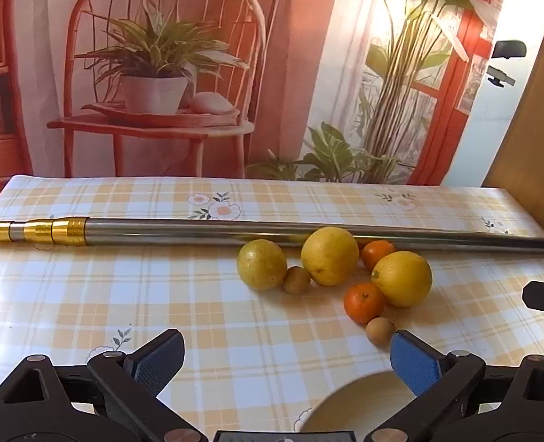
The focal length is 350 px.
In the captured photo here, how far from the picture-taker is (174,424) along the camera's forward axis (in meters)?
0.062

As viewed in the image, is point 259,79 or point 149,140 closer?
point 259,79

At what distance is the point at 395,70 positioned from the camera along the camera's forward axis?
0.665 meters

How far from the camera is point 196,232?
1.148 ft

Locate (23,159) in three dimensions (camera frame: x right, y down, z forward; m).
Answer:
(-0.595, -0.161, 0.683)

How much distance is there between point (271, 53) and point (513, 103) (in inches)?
31.16

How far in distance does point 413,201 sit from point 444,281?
0.574 feet

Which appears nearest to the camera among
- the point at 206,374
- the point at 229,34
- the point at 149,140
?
the point at 206,374

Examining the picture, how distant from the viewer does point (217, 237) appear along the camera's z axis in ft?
1.166

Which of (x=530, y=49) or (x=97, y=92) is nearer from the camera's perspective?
(x=97, y=92)

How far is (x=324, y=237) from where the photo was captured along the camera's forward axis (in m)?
0.329

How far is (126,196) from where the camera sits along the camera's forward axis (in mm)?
420

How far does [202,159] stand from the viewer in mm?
765

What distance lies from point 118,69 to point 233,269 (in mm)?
522

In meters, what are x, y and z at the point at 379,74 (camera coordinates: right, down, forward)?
(0.221, -0.311, 0.671)

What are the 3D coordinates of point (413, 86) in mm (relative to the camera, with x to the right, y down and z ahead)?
(303, -298, 686)

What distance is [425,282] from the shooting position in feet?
1.020

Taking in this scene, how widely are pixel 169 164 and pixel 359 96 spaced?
0.442m

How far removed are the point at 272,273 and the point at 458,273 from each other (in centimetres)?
24.3

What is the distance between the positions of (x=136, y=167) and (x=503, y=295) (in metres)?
0.751

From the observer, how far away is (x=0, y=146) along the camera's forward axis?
651 millimetres

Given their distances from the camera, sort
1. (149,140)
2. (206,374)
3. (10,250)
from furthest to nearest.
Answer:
(149,140), (10,250), (206,374)
